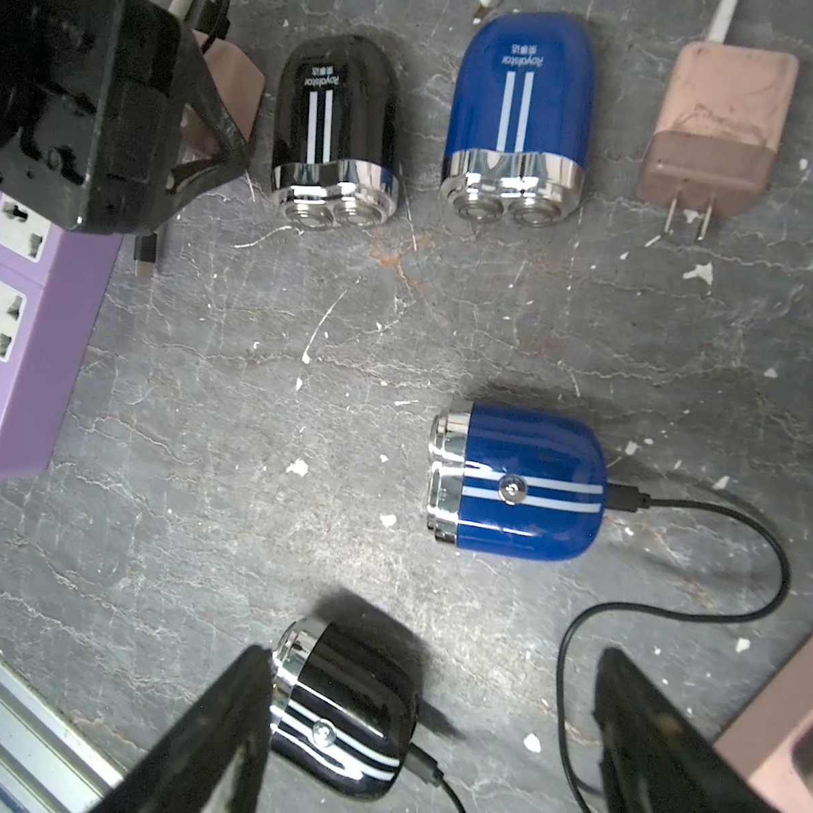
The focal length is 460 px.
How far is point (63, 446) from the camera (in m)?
0.26
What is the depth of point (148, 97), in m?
0.14
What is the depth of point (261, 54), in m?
0.23
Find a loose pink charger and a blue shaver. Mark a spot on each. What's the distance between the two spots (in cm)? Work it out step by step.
Loose pink charger: at (717, 134), depth: about 16.2 cm
Blue shaver: at (516, 483), depth: about 17.2 cm
Offset across the image: about 13.7 cm
Depth offset = 17.2 - 16.2 = 1.0 cm
Distance = sqrt(offset across the image^2 + depth offset^2) = sqrt(13.7^2 + 1.0^2) = 13.7 cm
